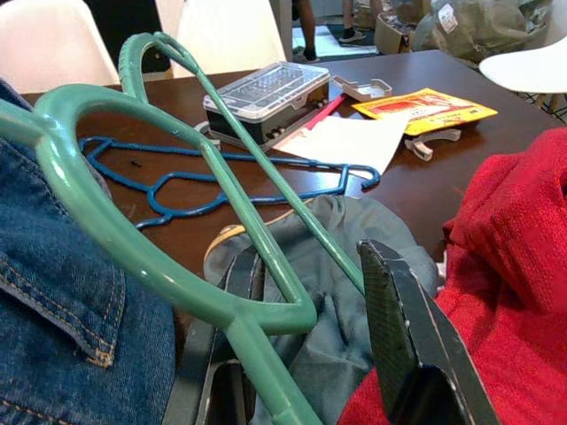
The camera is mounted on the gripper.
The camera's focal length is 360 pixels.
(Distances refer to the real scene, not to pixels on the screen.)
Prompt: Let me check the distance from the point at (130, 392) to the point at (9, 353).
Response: I get 5.7cm.

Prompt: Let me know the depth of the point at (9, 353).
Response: The camera is 13.2cm from the point at (9, 353).

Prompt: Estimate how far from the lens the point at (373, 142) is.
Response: Its depth is about 41.1cm.

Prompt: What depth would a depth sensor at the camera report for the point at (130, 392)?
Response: It's 16.9cm away.

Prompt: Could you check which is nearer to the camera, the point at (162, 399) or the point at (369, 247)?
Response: It looks like the point at (369, 247) is nearer.

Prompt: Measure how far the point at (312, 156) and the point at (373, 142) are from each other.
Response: Estimated: 7.1cm.

